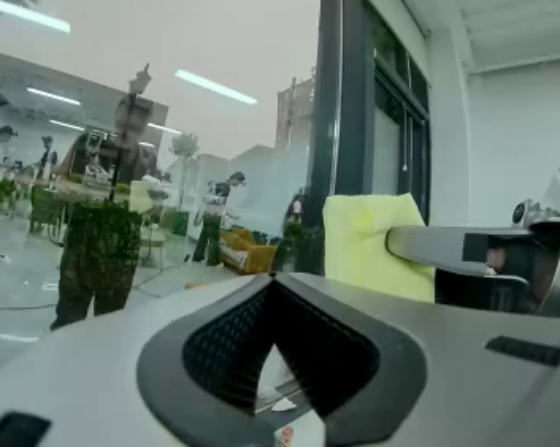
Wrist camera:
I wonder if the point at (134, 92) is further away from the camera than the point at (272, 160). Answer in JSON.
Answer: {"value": false}
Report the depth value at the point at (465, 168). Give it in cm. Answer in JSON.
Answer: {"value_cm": 130.4}
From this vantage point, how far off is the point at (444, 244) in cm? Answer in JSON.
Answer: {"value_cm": 15.3}
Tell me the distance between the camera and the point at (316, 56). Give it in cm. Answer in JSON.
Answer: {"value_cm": 95.1}
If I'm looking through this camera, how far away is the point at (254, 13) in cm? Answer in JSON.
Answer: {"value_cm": 74.4}
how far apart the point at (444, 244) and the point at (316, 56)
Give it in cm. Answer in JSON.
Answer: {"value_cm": 113.7}
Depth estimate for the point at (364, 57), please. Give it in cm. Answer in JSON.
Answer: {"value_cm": 77.5}
